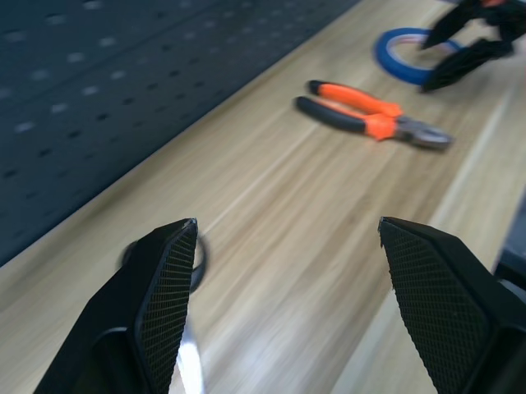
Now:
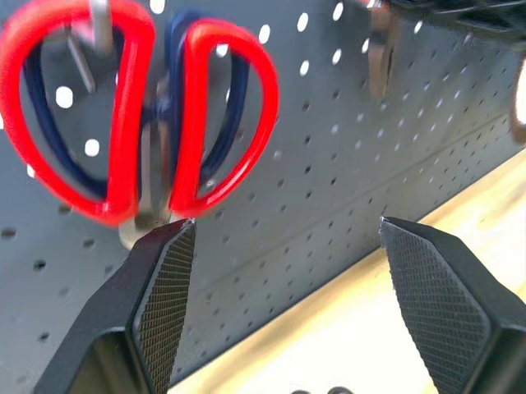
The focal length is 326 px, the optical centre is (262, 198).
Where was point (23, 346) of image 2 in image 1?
out of view
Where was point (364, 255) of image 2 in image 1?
[199, 115]
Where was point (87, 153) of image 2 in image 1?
out of view
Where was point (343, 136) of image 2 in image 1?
out of view
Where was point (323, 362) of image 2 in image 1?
[160, 221]
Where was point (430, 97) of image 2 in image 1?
out of view
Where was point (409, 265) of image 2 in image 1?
on the gripper
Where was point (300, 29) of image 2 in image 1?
out of view
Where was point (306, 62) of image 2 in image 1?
out of view
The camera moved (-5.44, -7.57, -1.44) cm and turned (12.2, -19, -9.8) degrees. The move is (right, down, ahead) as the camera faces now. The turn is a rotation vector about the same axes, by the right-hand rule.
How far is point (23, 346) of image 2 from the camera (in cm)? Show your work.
In image 1: out of view, so can't triangulate
Depth by eye ≈ 18.0 cm
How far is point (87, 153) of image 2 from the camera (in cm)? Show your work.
In image 1: out of view, so can't triangulate
Depth by eye ≈ 12.8 cm
